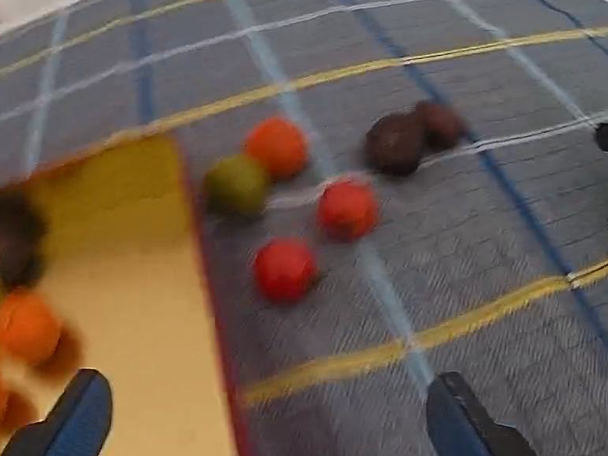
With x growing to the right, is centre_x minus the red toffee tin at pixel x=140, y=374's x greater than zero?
yes

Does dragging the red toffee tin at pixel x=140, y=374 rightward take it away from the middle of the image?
no

